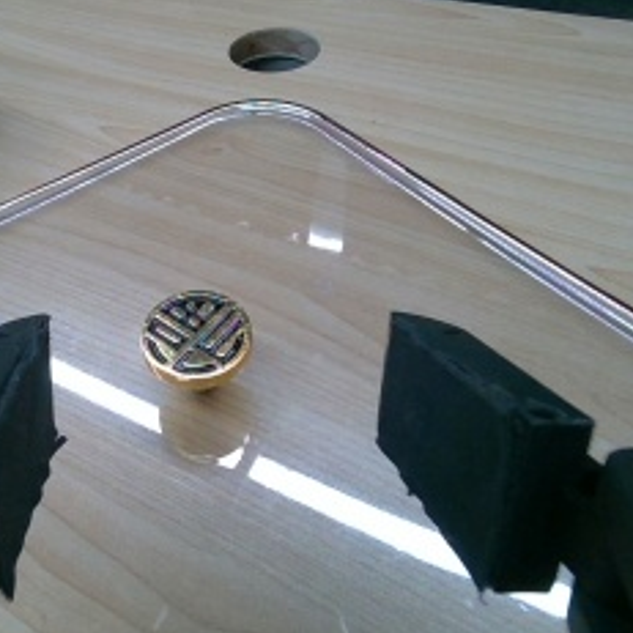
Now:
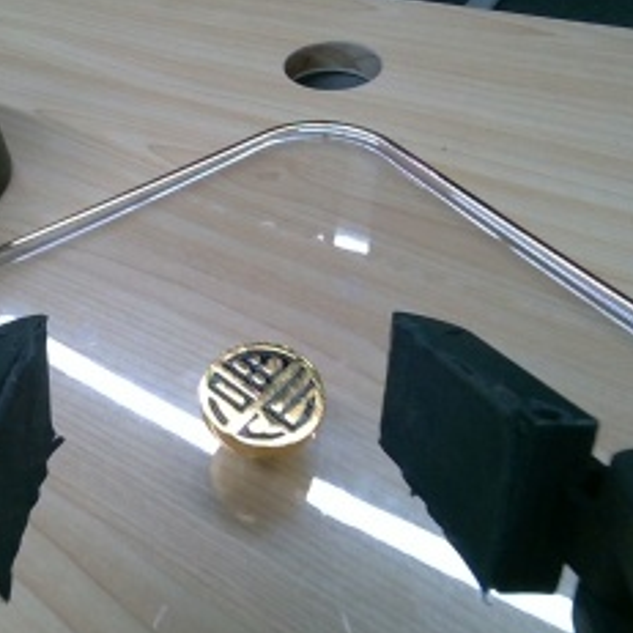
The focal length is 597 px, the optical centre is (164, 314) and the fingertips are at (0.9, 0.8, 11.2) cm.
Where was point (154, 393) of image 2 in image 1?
[105, 347]
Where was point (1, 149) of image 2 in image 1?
out of view
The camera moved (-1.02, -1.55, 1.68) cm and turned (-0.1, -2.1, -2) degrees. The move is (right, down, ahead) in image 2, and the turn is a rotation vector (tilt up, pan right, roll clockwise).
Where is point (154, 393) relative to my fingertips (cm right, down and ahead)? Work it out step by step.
In image 1: (105, 347)
Lens distortion: small
Without the rotation = (105, 347) rotated by (0.1, 2.1, 2) degrees = (126, 344)
Disparity in y = 344 - 393 = -49 px
Pixels from centre = 344 - 314 = 30 px
Depth = (focal length * move down - pixels from centre * move ahead) / disparity = (597 * (-1.55) - 30 * 1.68) / (-49) = (-925.35 - 50.4) / (-49) = -975.75 / (-49) = 19.9 cm
Right of the camera = (x - centre x) * depth / focal length = (154 - 164) * 19.9 / 597 = -0.3 cm
Down from the camera = (y - centre y) * depth / focal length = (393 - 314) * 19.9 / 597 = 2.6 cm
Offset = (right, down, depth) - fingertips = (-0.3, 2.6, 19.9) - (0.9, 0.8, 11.2) = (-1.2, 1.8, 8.7) cm
If I closed now, would that point be between the fingertips? no
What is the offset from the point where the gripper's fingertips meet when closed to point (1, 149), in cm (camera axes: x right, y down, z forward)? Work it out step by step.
In image 1: out of view, so can't triangulate
Estimated depth ≈ 27.2 cm
Right of the camera = (x - centre x) * depth / focal length = (1 - 164) * 27.2 / 597 = -7.4 cm
Down from the camera = (y - centre y) * depth / focal length = (149 - 314) * 27.2 / 597 = -7.5 cm
Offset = (right, down, depth) - fingertips = (-7.4, -7.5, 27.2) - (0.9, 0.8, 11.2) = (-8.3, -8.3, 16.0) cm
If I closed now, would that point be between the fingertips? no
